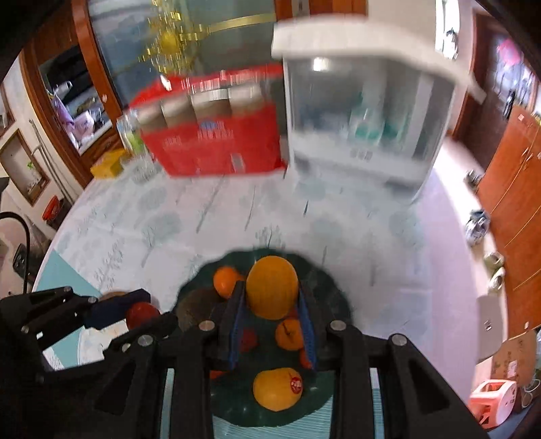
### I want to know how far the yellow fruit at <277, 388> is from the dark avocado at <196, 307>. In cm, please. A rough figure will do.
13cm

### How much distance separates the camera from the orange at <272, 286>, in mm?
Approximately 105mm.

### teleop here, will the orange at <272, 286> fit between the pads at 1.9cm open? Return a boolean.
False

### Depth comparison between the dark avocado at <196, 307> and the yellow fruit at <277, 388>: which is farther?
That would be the dark avocado.

